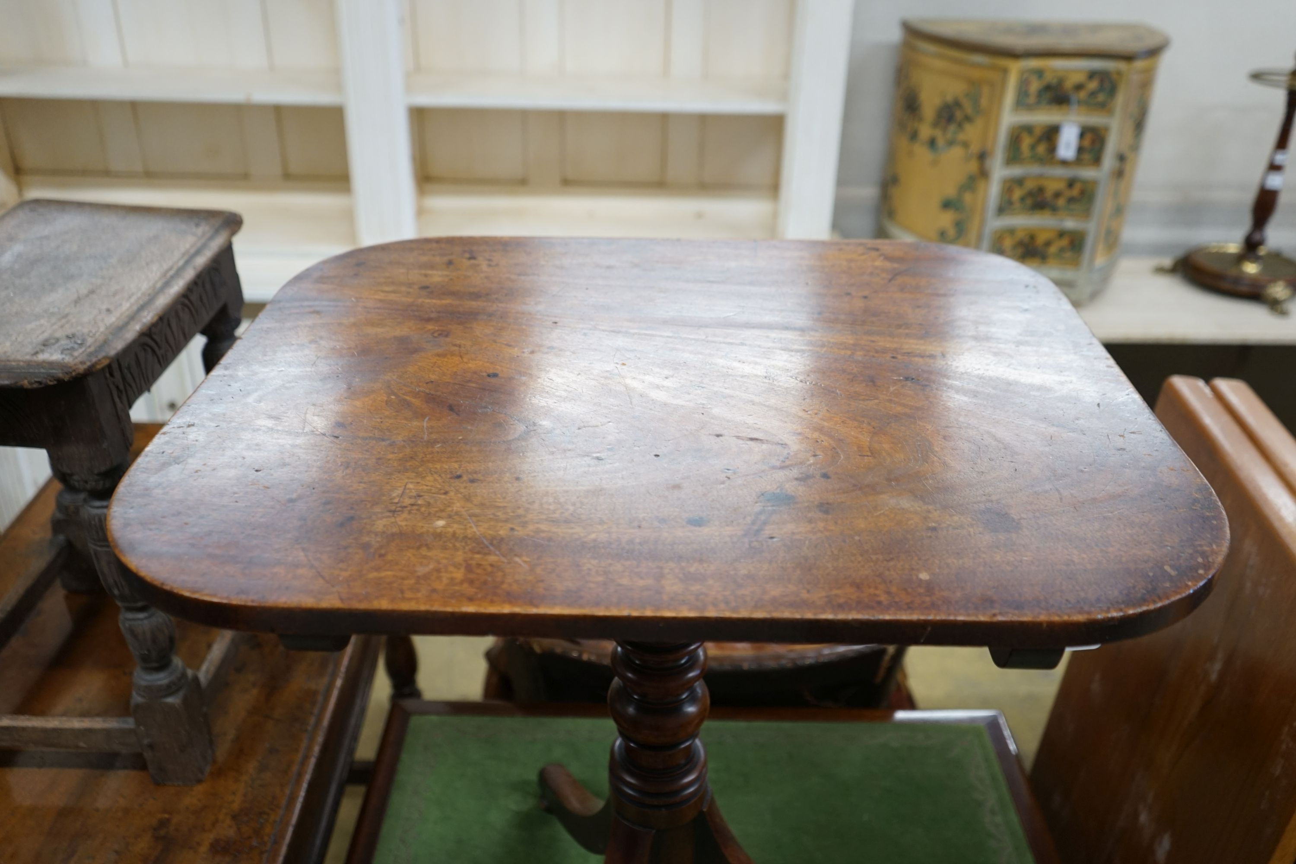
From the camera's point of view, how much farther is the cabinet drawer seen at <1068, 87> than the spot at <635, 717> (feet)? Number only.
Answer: 2.2
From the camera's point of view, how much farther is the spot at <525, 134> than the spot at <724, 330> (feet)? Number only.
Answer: 3.1
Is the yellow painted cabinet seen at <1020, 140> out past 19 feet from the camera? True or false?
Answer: false
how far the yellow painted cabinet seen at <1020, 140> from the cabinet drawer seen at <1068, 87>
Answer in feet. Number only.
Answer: 0.3
